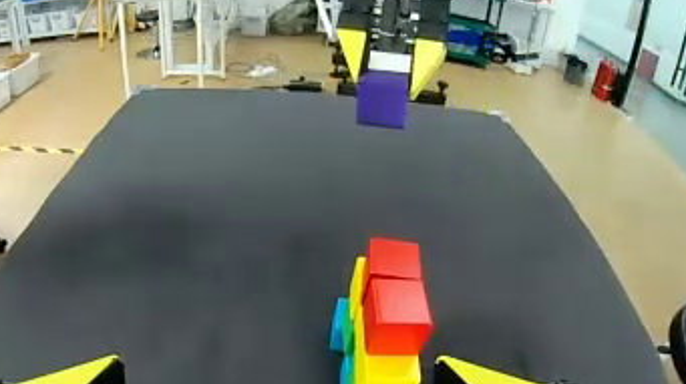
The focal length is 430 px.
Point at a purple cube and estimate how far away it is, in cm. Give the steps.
Pixel: (383, 89)
Edge pixels: (359, 96), (407, 101)
Apparent size = sqrt((407 - 359)**2 + (101 - 96)**2) = 48 px
True size ~ 2.9 cm
Depth = focal length * true size / apparent size = 430 * 2.9 / 48 = 26.0 cm
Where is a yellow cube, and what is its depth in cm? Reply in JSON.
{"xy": [387, 380], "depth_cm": 20.8}
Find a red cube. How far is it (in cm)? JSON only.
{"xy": [395, 308], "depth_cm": 20.7}
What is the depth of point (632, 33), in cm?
304.2
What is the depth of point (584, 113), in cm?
304.4
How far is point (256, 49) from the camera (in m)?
3.486
